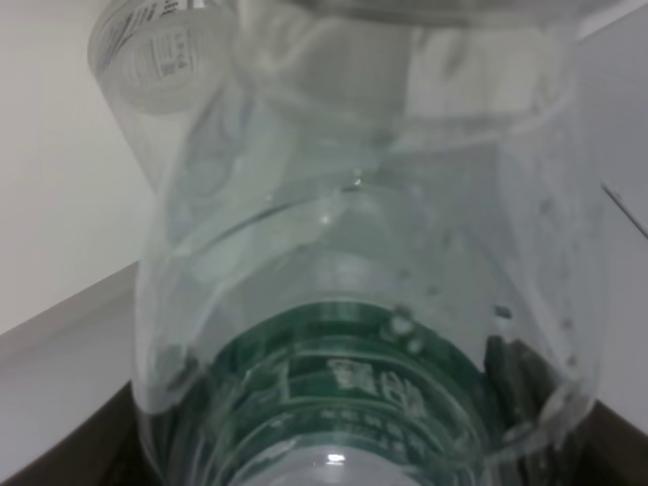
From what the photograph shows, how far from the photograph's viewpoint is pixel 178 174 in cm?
27.4

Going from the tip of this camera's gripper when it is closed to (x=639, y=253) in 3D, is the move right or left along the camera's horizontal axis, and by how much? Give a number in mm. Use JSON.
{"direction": "right", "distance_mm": 186}

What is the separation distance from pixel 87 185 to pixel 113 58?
7.2 centimetres

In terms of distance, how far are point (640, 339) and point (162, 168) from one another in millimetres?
291

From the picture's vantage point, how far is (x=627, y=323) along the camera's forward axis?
0.37 m

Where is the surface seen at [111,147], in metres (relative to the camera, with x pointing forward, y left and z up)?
(0.244, 0.083, 0.040)

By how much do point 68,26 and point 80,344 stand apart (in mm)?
215

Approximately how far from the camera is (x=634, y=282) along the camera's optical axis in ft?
1.21

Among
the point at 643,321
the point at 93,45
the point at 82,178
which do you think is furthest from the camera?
the point at 643,321

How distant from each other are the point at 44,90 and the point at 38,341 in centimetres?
19.3

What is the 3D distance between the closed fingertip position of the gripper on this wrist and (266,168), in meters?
0.17

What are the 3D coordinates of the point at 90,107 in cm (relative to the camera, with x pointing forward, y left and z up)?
(22.0, 8.3, 5.0)

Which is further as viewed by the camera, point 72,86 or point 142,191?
point 142,191

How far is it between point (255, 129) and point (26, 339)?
7.21 inches

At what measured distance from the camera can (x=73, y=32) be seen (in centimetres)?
19.0

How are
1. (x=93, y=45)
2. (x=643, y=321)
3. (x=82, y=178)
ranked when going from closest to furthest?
(x=93, y=45), (x=82, y=178), (x=643, y=321)

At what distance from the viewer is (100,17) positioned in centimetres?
19.0

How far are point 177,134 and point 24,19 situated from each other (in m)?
0.09

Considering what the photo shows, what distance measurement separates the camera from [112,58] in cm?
20.1

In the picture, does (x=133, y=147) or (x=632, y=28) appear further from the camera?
(x=632, y=28)

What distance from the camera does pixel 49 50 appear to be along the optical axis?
0.19 metres

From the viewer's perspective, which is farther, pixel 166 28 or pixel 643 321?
pixel 643 321

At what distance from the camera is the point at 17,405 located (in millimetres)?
340

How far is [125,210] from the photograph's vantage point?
28.6 cm

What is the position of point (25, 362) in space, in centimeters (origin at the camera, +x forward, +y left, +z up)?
(35.1, 16.8, -6.6)

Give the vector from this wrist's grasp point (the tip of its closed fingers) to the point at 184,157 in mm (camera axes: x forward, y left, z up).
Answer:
(149, 65, 70)

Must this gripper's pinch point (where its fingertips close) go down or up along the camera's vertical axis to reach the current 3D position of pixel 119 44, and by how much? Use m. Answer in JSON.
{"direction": "up", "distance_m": 0.096}
